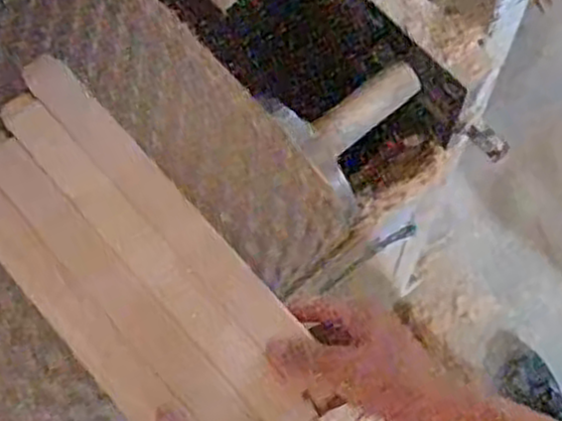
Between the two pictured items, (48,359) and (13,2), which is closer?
(48,359)

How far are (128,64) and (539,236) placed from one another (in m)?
1.129

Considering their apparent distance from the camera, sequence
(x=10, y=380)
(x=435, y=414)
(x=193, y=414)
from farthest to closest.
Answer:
(x=435, y=414)
(x=10, y=380)
(x=193, y=414)

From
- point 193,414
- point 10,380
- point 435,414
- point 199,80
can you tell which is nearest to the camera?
point 193,414

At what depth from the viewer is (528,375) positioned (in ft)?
4.545

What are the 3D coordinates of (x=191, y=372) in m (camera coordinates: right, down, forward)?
(-0.057, 0.104, 0.503)

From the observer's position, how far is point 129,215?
1.796ft

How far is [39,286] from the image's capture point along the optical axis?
1.748ft

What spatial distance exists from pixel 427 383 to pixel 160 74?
988 millimetres

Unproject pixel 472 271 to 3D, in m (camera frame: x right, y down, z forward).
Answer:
(0.374, 0.119, 1.478)

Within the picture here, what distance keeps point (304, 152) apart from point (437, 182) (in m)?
0.943

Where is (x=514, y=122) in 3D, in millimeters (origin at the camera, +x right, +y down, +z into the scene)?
(480, -180, 1540)

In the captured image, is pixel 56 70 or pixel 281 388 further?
pixel 56 70

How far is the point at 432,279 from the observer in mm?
1466

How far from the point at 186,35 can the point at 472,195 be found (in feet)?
3.241

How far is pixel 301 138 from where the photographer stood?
59.9 centimetres

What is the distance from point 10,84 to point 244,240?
21.1 cm

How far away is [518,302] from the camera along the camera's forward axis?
4.793 feet

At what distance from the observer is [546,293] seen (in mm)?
1459

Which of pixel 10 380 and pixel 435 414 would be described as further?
pixel 435 414

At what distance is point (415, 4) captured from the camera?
639 mm

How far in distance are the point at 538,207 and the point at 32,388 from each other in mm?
1223

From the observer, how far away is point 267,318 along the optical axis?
0.520 metres
